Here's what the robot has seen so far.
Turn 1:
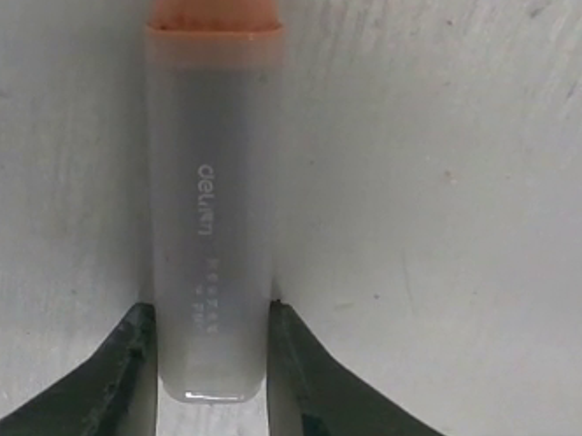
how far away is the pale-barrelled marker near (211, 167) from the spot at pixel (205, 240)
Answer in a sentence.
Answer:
The estimated distance from the pale-barrelled marker near (211, 167) to the spot at pixel (205, 240) is 15mm.
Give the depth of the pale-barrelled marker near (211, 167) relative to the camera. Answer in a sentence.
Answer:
The distance from the camera to the pale-barrelled marker near (211, 167) is 121mm.
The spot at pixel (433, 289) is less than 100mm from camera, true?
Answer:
Nope.
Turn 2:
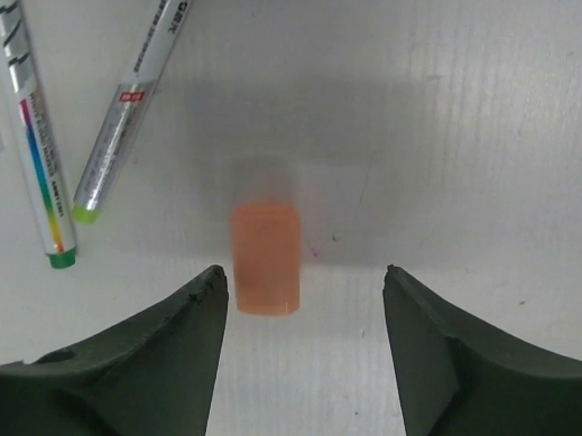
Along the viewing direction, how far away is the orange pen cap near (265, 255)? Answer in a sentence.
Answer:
In camera coordinates, the orange pen cap near (265, 255) has a depth of 149mm.
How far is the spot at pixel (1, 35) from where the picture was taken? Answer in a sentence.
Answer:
The spot at pixel (1, 35) is at a depth of 143mm.
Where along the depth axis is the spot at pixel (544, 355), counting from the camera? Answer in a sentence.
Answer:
The spot at pixel (544, 355) appears at a camera distance of 75mm.
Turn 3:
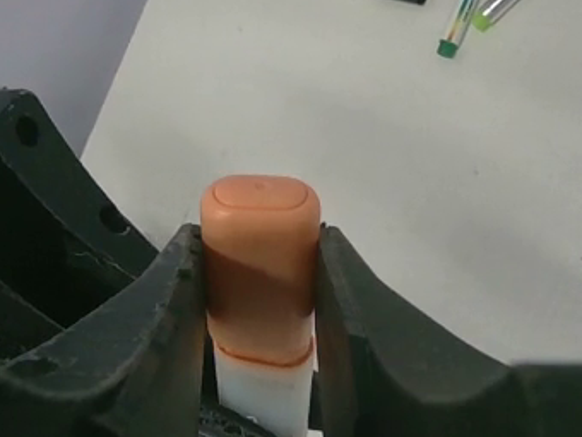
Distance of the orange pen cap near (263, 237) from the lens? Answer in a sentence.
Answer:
From the lens, the orange pen cap near (263, 237) is about 129mm away.
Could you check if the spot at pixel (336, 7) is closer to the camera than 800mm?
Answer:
Yep.
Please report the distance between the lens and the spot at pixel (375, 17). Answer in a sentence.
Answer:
The camera sees the spot at pixel (375, 17) at a depth of 426mm.
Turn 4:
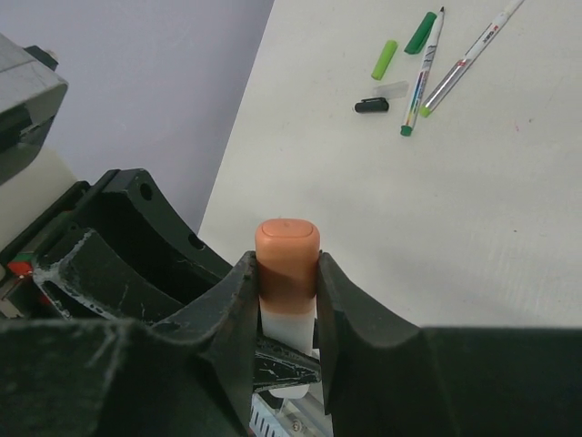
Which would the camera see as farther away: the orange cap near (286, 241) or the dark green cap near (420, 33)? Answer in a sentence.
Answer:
Of the two, the orange cap near (286, 241) and the dark green cap near (420, 33), the farther is the dark green cap.
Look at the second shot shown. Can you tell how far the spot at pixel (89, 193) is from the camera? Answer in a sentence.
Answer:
The z-distance from the camera to the spot at pixel (89, 193) is 159mm.
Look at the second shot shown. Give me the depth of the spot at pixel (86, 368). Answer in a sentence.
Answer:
The spot at pixel (86, 368) appears at a camera distance of 66mm.
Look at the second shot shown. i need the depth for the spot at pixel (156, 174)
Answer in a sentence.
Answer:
The distance from the camera to the spot at pixel (156, 174) is 161mm.
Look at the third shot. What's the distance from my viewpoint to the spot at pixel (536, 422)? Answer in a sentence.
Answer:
From the lens, the spot at pixel (536, 422) is about 36mm away.
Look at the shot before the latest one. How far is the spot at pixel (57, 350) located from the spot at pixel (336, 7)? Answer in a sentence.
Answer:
In the real scene, the spot at pixel (57, 350) and the spot at pixel (336, 7) are separated by 411mm, point to point.
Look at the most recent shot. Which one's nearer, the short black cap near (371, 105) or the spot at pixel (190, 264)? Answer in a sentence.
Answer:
For the short black cap near (371, 105) versus the spot at pixel (190, 264), closer to the camera is the spot at pixel (190, 264).
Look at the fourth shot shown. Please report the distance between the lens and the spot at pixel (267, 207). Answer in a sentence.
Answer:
Measured from the camera, the spot at pixel (267, 207) is 504mm away.
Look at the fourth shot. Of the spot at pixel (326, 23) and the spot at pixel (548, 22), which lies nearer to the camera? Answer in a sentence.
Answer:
Looking at the spot at pixel (326, 23) and the spot at pixel (548, 22), the camera sits closer to the spot at pixel (548, 22).
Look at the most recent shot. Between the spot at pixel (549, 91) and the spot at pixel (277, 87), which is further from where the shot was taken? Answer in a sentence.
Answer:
Of the spot at pixel (277, 87) and the spot at pixel (549, 91), the camera is farther from the spot at pixel (277, 87).
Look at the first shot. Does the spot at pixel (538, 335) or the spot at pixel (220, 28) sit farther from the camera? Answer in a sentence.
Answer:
Of the spot at pixel (538, 335) and the spot at pixel (220, 28), the more distant from the viewpoint is the spot at pixel (538, 335).
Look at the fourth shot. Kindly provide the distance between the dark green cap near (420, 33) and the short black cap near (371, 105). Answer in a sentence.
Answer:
The distance of the dark green cap near (420, 33) from the short black cap near (371, 105) is about 84mm.
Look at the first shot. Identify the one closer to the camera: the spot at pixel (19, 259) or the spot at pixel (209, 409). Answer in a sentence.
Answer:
Of the spot at pixel (209, 409) and the spot at pixel (19, 259), the one nearer the lens is the spot at pixel (19, 259).
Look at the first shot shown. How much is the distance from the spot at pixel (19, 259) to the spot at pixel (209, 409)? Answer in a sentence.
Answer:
Going straight from the spot at pixel (19, 259) to the spot at pixel (209, 409) covers 57mm.
